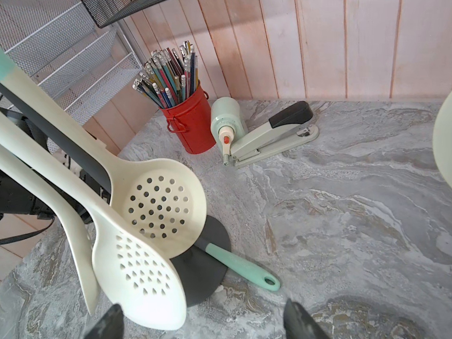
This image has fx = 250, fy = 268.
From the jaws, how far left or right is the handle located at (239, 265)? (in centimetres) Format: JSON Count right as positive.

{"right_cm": 4.0}

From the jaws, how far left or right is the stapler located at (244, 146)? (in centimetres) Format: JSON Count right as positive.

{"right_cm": 6.2}

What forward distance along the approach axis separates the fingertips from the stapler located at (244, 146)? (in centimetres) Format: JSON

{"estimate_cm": 34.4}

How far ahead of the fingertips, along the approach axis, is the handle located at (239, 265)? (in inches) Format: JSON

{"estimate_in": 7.1}

